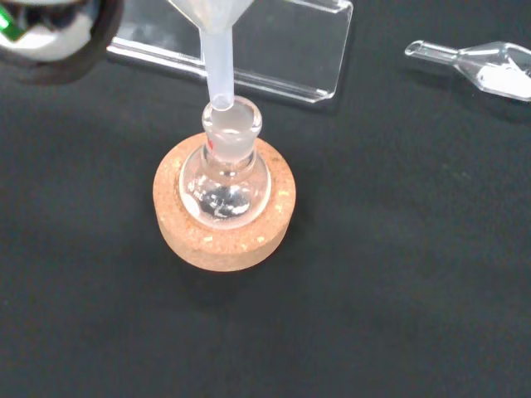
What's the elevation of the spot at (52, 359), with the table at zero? around 0.0 cm
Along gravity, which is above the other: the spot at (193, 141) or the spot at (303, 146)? the spot at (193, 141)
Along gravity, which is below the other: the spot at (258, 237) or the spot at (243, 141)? the spot at (258, 237)
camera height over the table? around 27.4 cm
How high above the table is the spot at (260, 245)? around 2.8 cm
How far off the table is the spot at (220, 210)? around 3.7 cm
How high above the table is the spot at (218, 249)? around 2.8 cm
